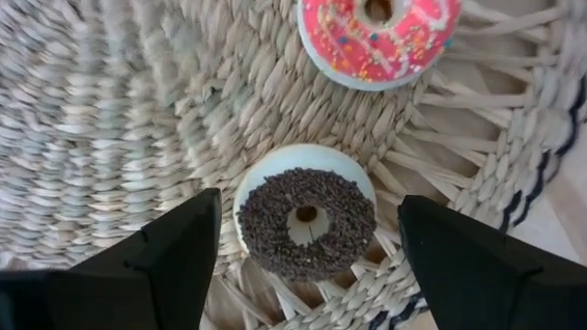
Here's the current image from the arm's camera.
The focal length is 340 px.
<question>How much do the fingers need to go left or right to get in line with the donut at (x=380, y=2) (centimetres)?</question>
<answer>1.8 cm to the right</answer>
<question>Determine the axial distance between the fingertips and the donut at (x=380, y=2). Answer in centimetres.</question>
<answer>1.0 cm</answer>
<question>From the hand camera, give the donut at (x=380, y=2)'s vertical offset from the gripper centerline. Answer in centimetres.</question>
<answer>6.1 cm up</answer>
